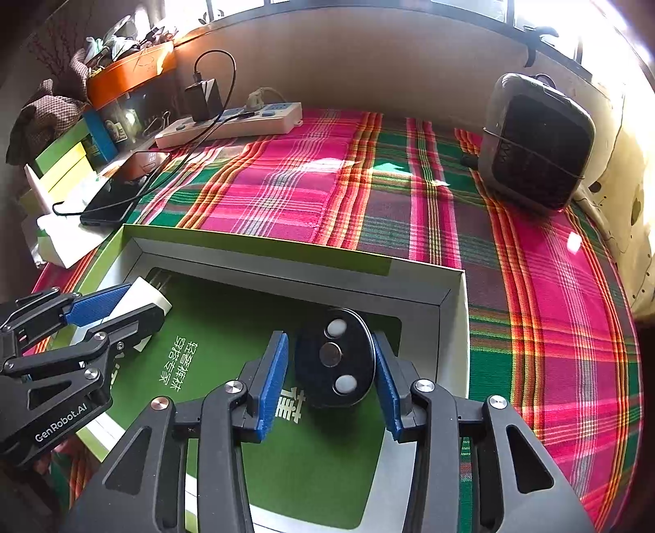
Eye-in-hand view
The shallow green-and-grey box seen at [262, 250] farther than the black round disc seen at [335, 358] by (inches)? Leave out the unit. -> 1.2
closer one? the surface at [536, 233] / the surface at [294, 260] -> surface at [294, 260]
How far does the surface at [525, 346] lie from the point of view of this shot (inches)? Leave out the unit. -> 4.7
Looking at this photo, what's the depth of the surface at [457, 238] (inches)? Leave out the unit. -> 6.8
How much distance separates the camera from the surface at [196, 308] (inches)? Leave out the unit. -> 5.7
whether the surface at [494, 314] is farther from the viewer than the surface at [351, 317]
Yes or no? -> Yes.
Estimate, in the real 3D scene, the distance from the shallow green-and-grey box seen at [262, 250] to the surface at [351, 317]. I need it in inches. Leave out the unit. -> 2.4
